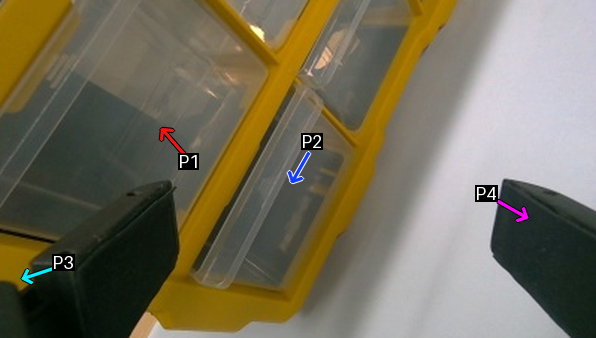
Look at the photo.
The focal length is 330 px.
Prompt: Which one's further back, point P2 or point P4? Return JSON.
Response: {"estimate": "point P2"}

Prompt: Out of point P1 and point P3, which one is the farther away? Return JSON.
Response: {"estimate": "point P1"}

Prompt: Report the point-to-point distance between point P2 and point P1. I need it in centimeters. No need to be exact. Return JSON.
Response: {"estimate_cm": 8}

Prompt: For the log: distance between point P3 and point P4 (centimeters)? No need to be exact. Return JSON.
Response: {"estimate_cm": 15}

